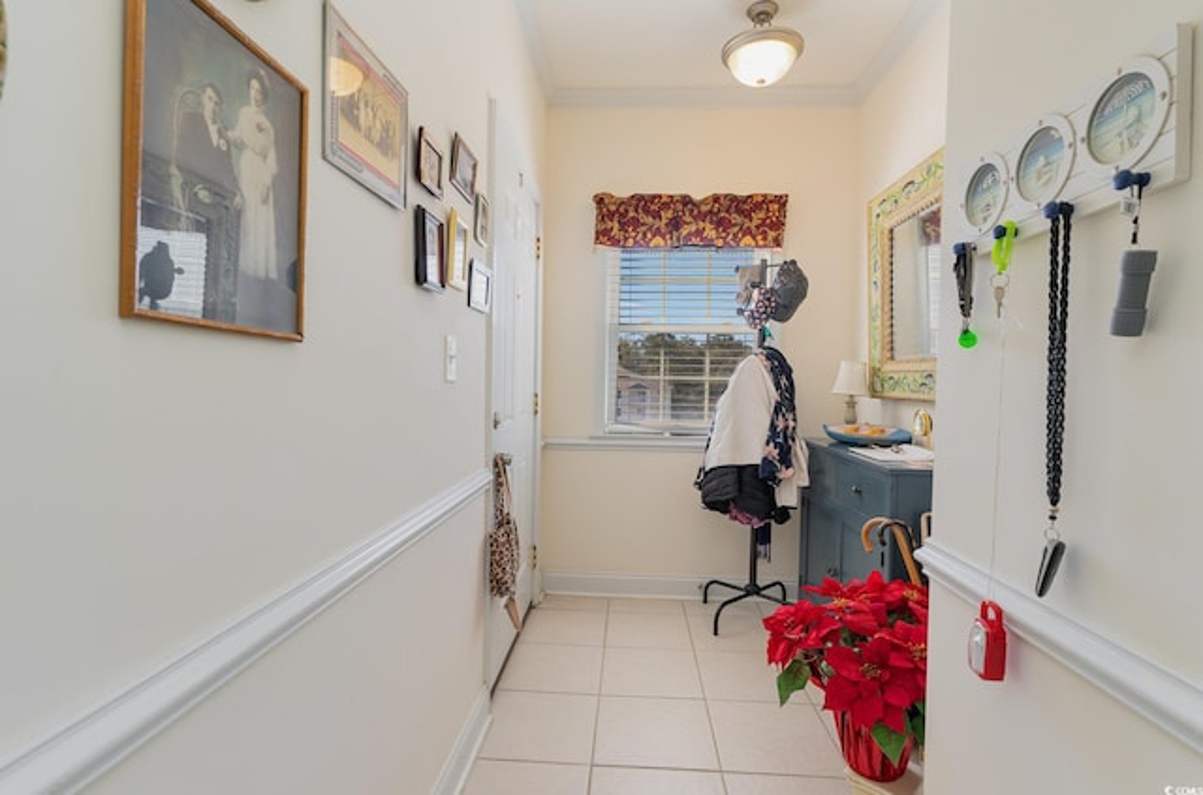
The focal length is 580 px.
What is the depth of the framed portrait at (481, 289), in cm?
183.8
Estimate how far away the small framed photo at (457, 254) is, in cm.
160.8
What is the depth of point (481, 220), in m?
1.893
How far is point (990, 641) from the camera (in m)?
0.841
